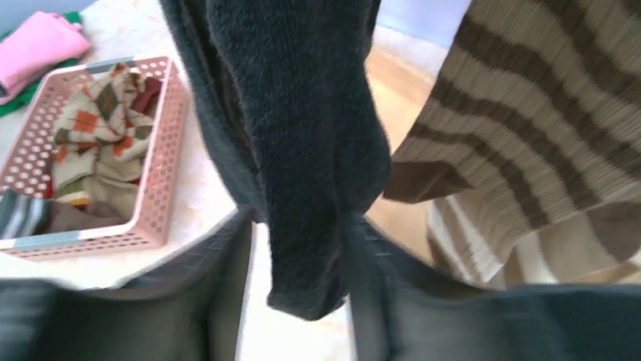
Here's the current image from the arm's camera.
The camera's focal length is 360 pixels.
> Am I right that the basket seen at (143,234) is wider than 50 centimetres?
no
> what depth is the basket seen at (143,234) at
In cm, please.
It's roughly 41.5 centimetres from the lens.
